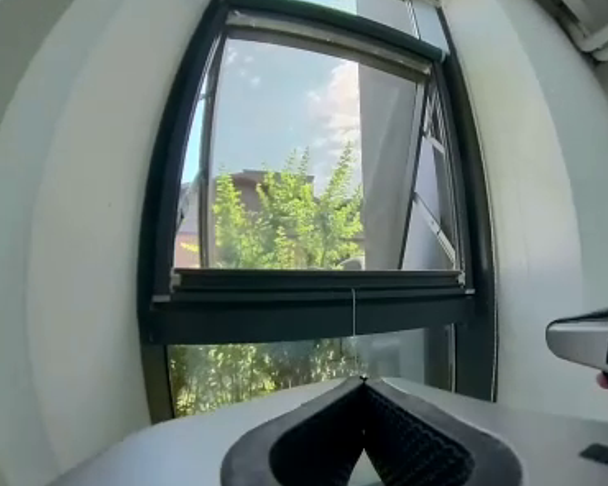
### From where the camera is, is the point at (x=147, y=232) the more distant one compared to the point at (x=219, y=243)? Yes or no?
no

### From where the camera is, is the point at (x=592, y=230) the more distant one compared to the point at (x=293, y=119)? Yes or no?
no

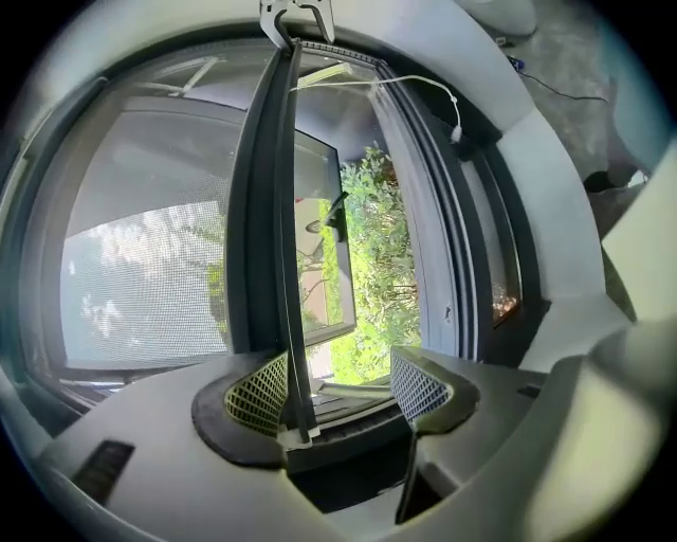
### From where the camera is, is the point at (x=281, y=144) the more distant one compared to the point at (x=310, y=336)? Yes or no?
no

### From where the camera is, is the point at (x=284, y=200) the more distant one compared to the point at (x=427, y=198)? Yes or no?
no

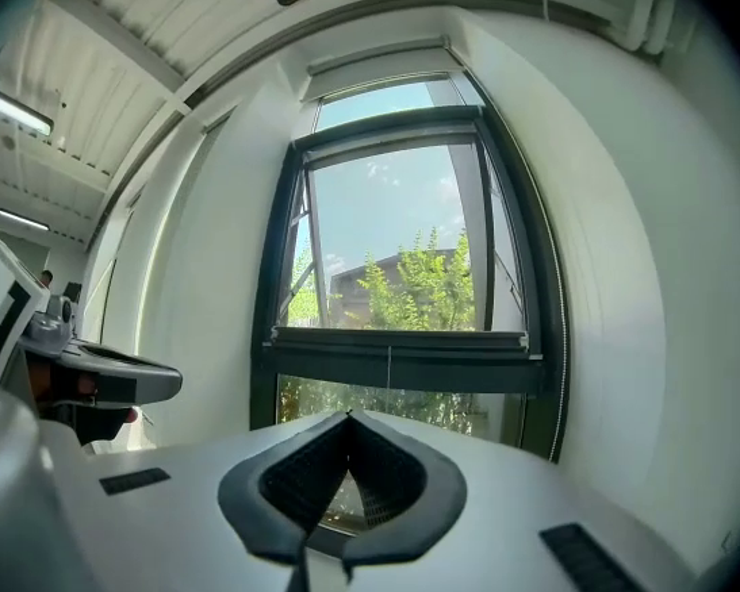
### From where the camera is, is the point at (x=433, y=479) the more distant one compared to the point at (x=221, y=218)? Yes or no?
no

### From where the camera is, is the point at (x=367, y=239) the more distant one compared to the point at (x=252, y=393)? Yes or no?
yes

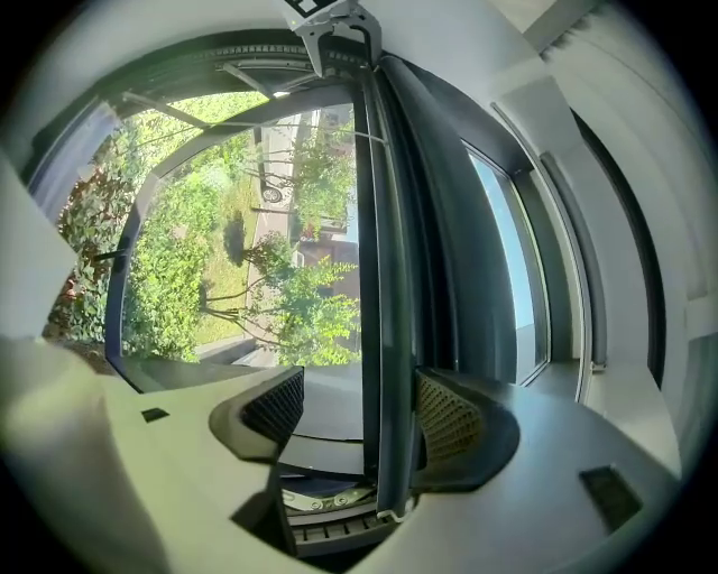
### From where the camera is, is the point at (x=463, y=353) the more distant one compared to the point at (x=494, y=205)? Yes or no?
no

